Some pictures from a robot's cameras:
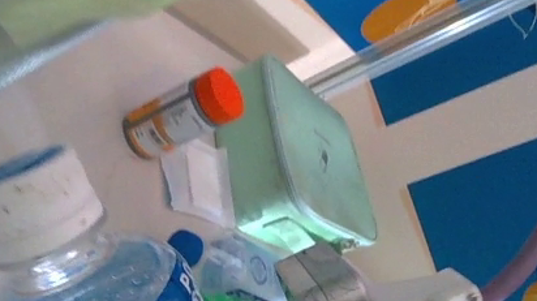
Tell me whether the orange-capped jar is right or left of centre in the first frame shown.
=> left
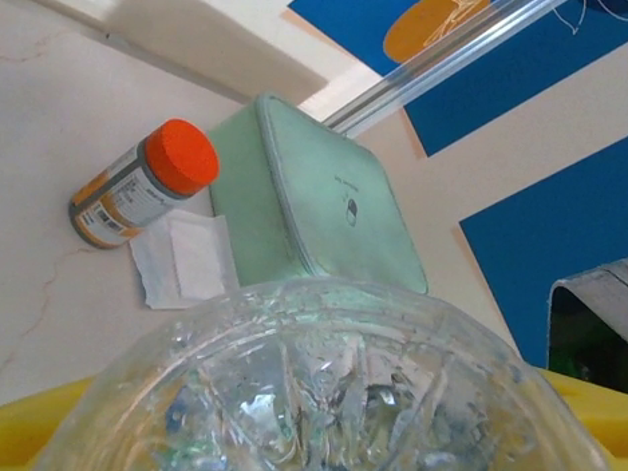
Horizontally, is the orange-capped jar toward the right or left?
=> left
